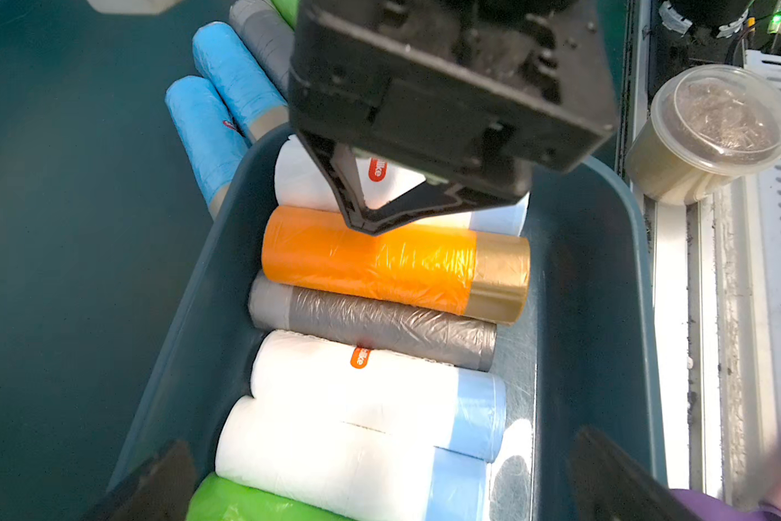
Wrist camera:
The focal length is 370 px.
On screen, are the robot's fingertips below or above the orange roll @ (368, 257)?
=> below
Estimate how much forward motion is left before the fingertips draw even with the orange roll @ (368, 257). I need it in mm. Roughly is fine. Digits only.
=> 114
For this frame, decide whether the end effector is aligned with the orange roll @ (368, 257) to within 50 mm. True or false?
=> true
